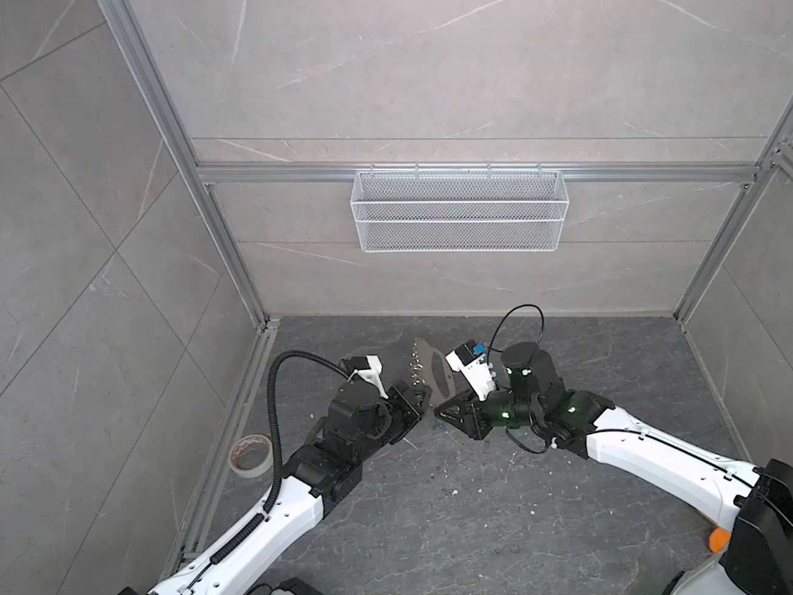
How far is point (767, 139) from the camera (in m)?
0.895
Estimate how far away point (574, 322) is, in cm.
122.0
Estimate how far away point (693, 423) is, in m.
1.022
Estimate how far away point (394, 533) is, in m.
0.861
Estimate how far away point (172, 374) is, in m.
0.886
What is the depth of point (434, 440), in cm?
98.7
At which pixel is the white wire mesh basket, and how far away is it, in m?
(504, 215), 0.897 m
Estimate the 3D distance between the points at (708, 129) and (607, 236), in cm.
28.3
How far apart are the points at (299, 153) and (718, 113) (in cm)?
83.6
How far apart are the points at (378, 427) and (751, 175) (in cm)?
93.3
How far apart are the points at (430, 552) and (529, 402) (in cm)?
41.0
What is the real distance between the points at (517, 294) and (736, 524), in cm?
84.8
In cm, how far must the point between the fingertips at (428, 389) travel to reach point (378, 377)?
10.2
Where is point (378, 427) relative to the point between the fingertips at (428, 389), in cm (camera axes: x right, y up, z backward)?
-6.0, -3.9, 16.2
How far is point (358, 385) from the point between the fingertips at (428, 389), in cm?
19.6
